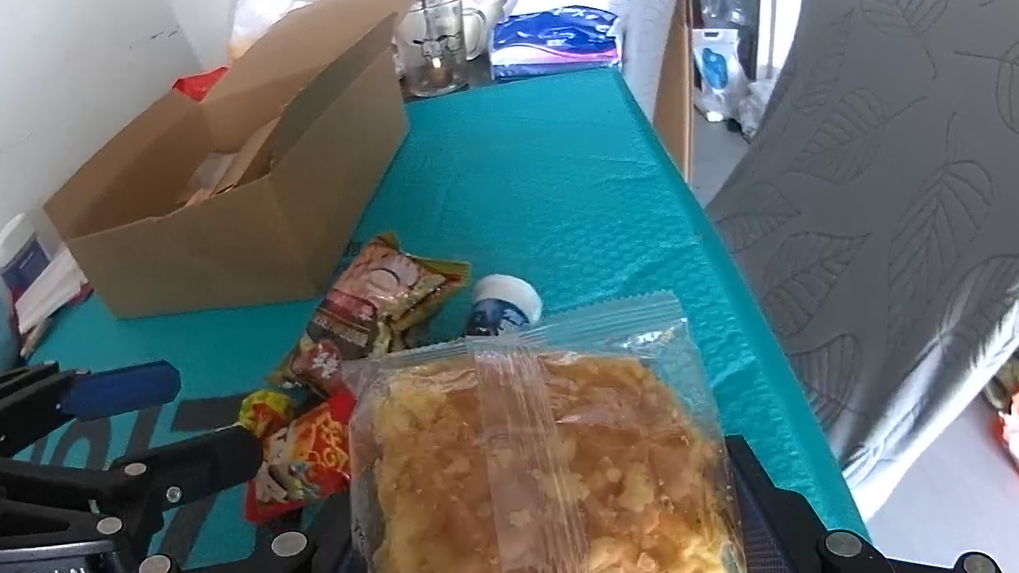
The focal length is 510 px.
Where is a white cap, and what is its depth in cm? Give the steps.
Pixel: (507, 288)
Endpoints: (477, 282), (542, 307)
Apparent size = sqrt((542 - 477)^2 + (307 - 282)^2) = 70 px
Actual size ≈ 3.2 cm
Distance = focal length * actual size / apparent size = 510 * 3.2 / 70 = 23.3 cm
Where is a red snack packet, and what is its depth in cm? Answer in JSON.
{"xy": [307, 457], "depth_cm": 17.0}
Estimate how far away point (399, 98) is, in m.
0.410
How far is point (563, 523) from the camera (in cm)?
8.0
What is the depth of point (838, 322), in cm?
37.5
